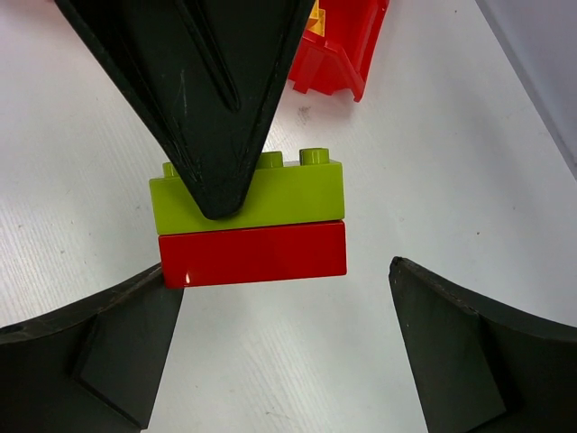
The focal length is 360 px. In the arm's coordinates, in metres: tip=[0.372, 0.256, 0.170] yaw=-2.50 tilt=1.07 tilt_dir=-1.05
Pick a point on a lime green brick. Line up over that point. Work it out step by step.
Lime green brick: pixel (301, 191)
Going straight down, the gripper lands at: (285, 264)
Error right in the image ≈ -0.001 m
Error up in the image ≈ 0.022 m
Image right, in the arm's axes = (cos(yaw), sin(yaw)) = (cos(-2.50), sin(-2.50)) = (-0.801, -0.598)
Image up, in the arm's axes = (-sin(yaw), cos(yaw)) = (0.598, -0.801)
Move = error right * image right + error up * image up = -0.001 * (-0.801, -0.598) + 0.022 * (0.598, -0.801) = (0.014, -0.017) m
New position = tip + move = (0.372, 0.256) + (0.014, -0.017) = (0.386, 0.239) m
Distance to move = sqrt(0.014^2 + (-0.017)^2) = 0.022 m
Lined up before the move (within 0.02 m)? 0.022 >= 0.02, so no
